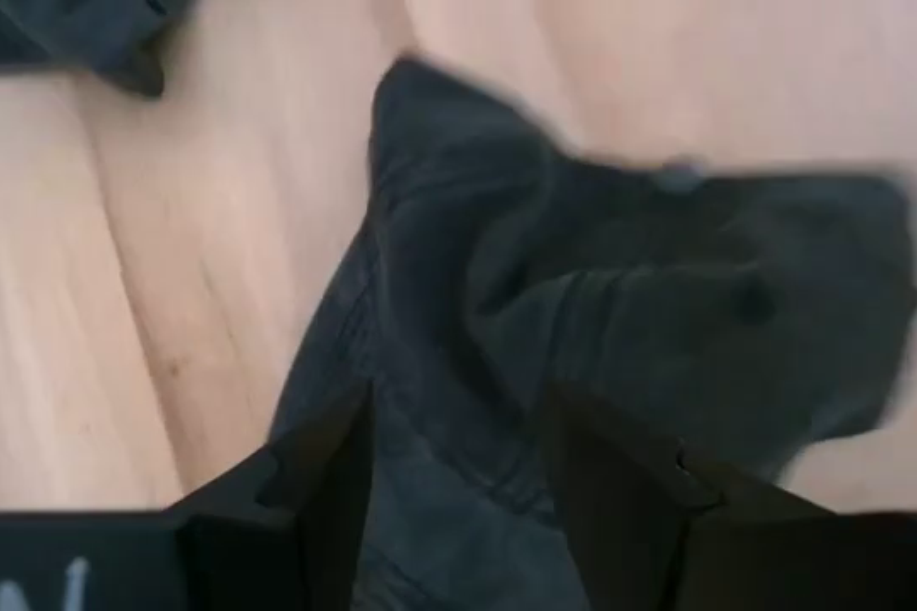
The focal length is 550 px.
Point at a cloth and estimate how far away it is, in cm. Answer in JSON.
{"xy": [688, 294], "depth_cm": 18.7}
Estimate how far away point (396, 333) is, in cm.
19.1
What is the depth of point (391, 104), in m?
0.21
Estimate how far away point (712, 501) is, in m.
0.06
